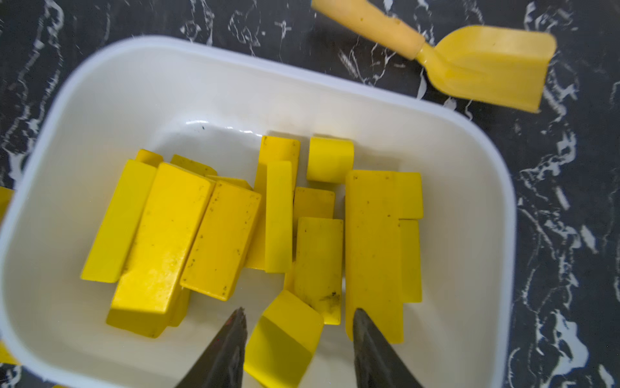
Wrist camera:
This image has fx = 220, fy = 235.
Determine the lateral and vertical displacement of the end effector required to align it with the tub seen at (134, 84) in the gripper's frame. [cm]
left by 9.8 centimeters, up by 8.6 centimeters
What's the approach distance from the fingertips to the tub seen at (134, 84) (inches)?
3.0 inches
